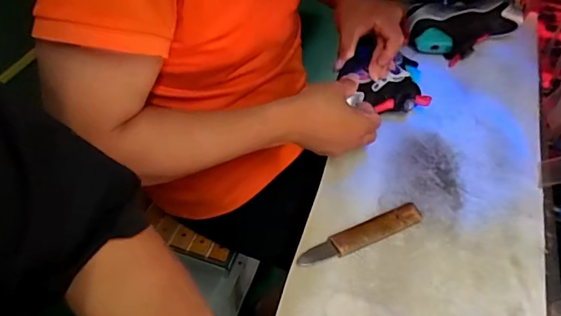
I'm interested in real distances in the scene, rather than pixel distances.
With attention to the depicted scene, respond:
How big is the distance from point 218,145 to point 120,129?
104 mm

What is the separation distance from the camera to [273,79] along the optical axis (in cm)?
68.6

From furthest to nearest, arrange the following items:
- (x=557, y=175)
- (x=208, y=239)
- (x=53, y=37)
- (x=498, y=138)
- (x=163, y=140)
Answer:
(x=208, y=239)
(x=498, y=138)
(x=557, y=175)
(x=163, y=140)
(x=53, y=37)

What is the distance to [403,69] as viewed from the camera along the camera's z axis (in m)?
0.687

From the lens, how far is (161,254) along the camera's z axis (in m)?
0.374

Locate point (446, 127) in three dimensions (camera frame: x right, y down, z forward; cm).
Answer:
(24.8, -4.6, 69.8)

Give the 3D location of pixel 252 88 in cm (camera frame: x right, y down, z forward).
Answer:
(-4.0, -9.8, 66.9)

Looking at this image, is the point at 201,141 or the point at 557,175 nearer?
the point at 201,141

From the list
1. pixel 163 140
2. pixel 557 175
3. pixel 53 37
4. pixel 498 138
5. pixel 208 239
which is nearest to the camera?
pixel 53 37

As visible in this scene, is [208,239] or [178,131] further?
[208,239]

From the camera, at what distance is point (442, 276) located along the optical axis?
52.3cm

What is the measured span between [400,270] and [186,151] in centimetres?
27.3

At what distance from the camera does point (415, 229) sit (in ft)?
1.860

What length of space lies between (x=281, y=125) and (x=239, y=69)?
0.410 feet

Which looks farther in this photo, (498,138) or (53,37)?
(498,138)

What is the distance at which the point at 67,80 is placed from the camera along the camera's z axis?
46.8 cm

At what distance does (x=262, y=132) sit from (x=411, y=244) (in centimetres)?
21.9

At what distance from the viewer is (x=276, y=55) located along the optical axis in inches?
25.96

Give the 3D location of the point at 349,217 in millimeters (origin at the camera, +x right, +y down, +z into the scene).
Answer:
(84, 72, 566)

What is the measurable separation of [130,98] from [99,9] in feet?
0.336

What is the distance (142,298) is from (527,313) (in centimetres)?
39.8

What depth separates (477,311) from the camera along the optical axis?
0.495m

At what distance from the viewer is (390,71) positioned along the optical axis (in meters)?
0.682
